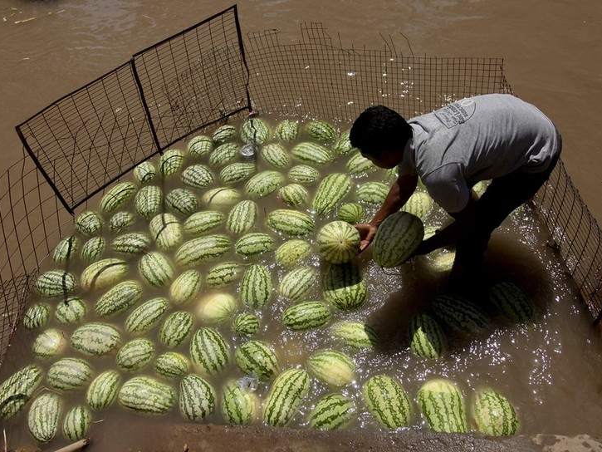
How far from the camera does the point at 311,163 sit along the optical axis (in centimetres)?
498

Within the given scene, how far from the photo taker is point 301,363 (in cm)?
355

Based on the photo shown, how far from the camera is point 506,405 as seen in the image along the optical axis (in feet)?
10.4

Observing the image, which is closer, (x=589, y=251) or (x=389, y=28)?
(x=589, y=251)

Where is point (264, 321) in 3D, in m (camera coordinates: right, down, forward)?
(-0.28, 0.73, 3.82)

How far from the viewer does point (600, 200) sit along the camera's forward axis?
4687 millimetres

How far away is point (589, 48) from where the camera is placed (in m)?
6.19

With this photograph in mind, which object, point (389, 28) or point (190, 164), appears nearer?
point (190, 164)

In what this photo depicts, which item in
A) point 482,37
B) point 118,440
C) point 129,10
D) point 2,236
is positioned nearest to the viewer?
point 118,440

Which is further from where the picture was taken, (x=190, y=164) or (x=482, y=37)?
(x=482, y=37)

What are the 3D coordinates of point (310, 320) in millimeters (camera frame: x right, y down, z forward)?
(67, 701, 3700)

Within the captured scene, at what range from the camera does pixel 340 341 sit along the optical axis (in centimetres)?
362

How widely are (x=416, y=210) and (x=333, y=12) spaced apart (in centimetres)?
410

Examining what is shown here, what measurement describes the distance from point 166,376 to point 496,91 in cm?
460

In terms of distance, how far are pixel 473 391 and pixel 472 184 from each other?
4.70 feet

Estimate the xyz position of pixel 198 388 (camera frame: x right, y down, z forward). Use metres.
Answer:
(-0.70, 1.11, 3.38)

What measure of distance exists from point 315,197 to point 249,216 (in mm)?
632

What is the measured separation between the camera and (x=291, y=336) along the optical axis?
371 centimetres

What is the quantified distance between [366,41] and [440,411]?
16.5 ft

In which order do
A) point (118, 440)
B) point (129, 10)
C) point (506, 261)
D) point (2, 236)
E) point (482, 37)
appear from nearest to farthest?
1. point (118, 440)
2. point (506, 261)
3. point (2, 236)
4. point (482, 37)
5. point (129, 10)

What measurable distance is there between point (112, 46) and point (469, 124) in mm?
5876

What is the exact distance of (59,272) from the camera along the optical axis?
4347 millimetres

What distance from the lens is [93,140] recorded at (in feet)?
19.0
